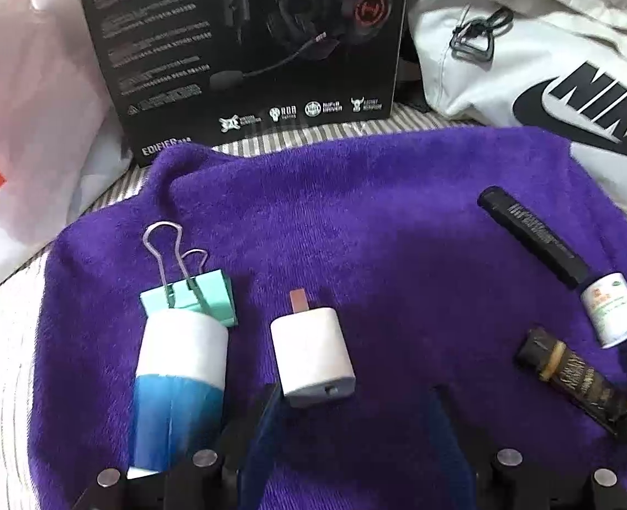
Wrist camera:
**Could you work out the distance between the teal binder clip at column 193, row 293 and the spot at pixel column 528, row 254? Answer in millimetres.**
About 178 millimetres.

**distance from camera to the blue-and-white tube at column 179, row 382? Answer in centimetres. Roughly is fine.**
About 10 centimetres.

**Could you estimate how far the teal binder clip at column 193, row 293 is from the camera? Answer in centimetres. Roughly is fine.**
About 14 centimetres.

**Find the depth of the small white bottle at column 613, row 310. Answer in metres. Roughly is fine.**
About 0.12 metres.

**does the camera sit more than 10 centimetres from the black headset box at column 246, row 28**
Yes.

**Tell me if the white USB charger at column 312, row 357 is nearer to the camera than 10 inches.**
Yes.

